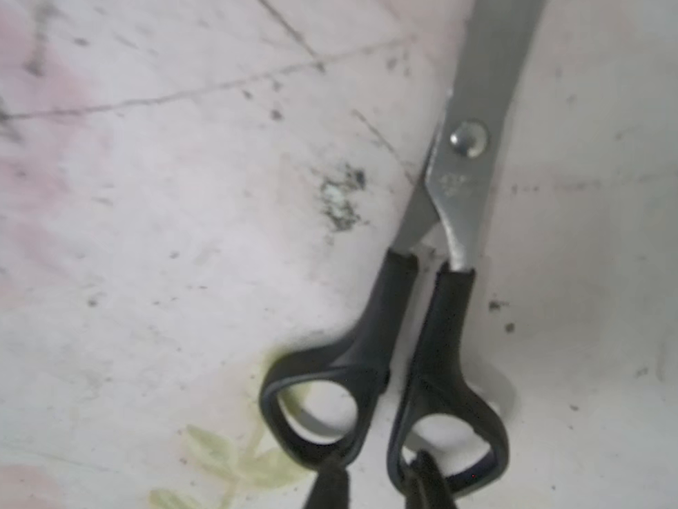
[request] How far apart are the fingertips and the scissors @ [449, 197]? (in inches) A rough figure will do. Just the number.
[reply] 2
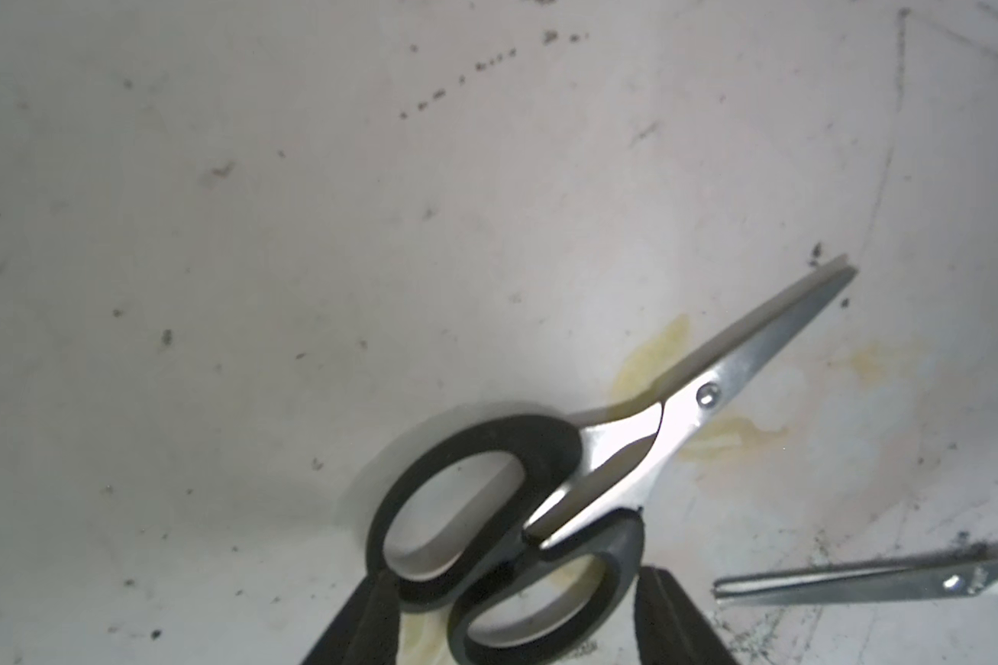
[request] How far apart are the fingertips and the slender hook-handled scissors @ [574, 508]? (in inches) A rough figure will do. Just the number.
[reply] 1
